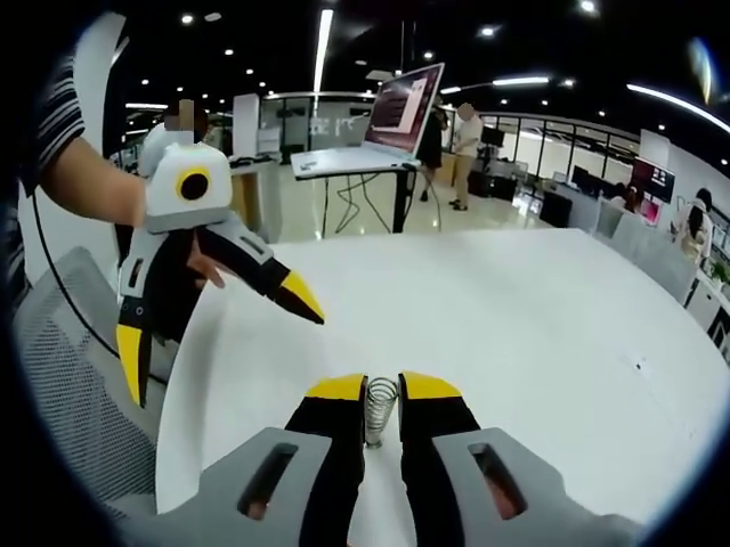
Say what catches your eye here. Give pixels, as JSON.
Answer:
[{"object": "spring", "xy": [380, 416]}]

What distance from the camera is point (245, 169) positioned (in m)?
1.574

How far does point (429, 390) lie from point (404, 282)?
27.3 centimetres

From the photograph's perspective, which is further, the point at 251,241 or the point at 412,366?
the point at 412,366

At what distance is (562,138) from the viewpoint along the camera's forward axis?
3.220 m

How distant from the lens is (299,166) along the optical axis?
44.1 cm

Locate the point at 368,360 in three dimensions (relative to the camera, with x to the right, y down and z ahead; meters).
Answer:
(-0.005, 0.091, 0.232)

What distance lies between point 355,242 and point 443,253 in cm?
17.2

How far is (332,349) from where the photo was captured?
242 mm

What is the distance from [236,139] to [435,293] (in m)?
5.627

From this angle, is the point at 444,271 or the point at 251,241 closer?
the point at 251,241

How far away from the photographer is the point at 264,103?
397.1 cm

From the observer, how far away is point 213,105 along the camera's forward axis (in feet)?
11.664

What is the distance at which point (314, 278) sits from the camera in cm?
35.7

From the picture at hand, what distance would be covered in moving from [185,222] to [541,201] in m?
4.906

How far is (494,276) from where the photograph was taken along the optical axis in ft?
1.260

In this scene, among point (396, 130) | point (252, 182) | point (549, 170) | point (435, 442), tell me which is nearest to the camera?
point (435, 442)

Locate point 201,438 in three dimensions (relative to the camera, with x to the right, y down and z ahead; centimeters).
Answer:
(-14.9, 14.5, 12.9)
